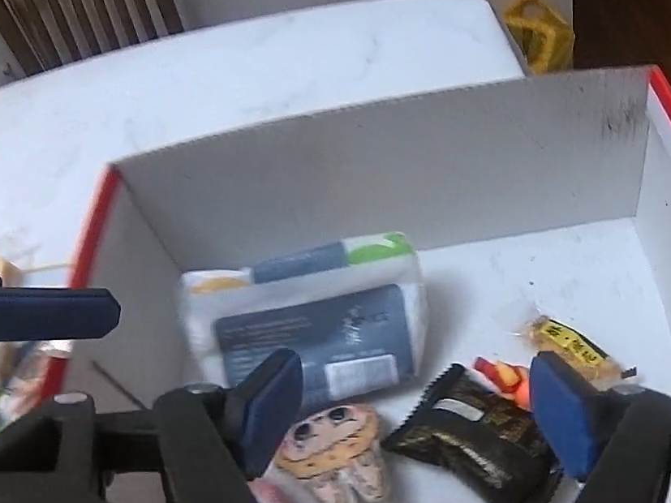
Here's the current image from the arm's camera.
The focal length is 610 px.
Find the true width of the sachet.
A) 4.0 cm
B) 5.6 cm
A
